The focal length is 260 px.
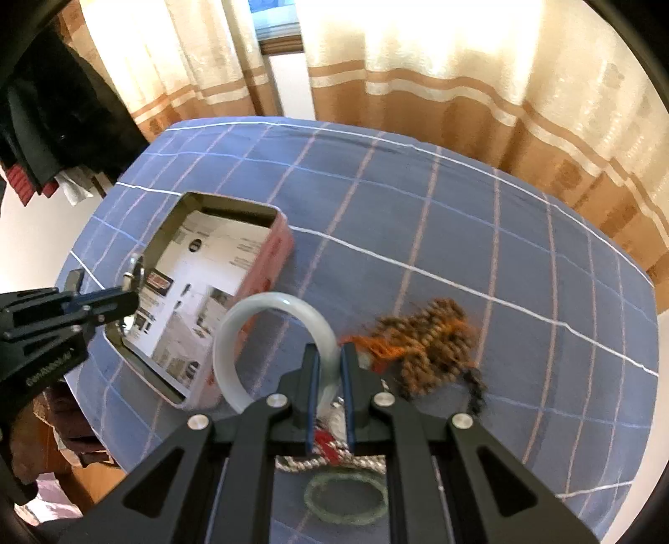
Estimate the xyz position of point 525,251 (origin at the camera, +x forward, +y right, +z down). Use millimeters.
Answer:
(229, 230, -39)

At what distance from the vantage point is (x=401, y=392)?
0.628ft

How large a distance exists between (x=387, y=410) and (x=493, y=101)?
70.3cm

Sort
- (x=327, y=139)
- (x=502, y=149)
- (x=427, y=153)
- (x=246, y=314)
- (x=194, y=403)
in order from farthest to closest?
(x=502, y=149) > (x=327, y=139) > (x=427, y=153) > (x=194, y=403) > (x=246, y=314)

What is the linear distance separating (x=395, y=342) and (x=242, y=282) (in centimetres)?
13.1

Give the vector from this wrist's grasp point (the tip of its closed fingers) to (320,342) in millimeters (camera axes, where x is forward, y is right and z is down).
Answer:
(-14, -4, -10)

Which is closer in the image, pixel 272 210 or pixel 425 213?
pixel 272 210

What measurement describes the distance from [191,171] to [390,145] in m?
0.309

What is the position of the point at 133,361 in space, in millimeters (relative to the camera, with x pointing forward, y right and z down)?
(203, -203, 79)

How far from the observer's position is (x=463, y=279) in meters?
0.228

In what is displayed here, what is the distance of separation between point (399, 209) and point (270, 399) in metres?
0.246

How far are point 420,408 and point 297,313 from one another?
14.4cm

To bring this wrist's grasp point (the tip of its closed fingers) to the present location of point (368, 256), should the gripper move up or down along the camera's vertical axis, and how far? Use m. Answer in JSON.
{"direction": "up", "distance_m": 0.065}

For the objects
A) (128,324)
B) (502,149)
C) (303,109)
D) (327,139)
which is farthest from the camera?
(303,109)

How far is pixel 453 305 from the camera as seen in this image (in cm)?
20.8

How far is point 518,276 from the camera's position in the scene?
219mm

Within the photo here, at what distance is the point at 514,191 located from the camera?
0.263m

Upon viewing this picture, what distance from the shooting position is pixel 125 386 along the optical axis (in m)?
0.214

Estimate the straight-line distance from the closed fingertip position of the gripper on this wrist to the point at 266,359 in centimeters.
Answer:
10.9

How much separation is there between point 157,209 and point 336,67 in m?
0.562

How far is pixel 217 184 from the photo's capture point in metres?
0.321

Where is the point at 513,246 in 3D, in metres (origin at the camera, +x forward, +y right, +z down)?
(0.234, 0.213, -0.044)

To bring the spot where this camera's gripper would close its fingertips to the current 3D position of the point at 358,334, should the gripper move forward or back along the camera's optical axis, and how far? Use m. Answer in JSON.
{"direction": "forward", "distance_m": 0.090}

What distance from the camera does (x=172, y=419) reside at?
0.197 m

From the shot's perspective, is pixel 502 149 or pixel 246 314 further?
pixel 502 149

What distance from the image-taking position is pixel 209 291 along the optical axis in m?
0.252

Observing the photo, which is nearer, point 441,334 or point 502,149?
point 441,334
